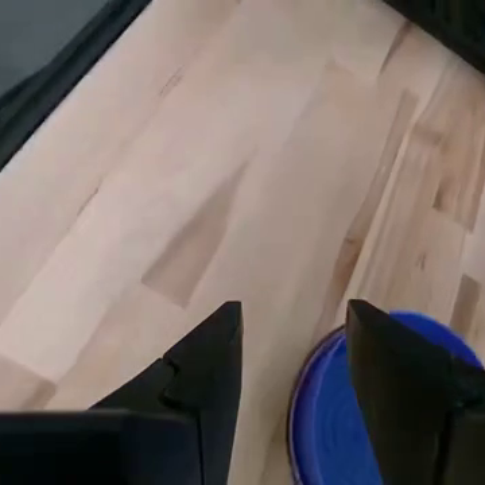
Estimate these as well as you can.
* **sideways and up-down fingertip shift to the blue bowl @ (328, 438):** 3 cm right, 13 cm down
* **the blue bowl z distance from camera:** 24 cm
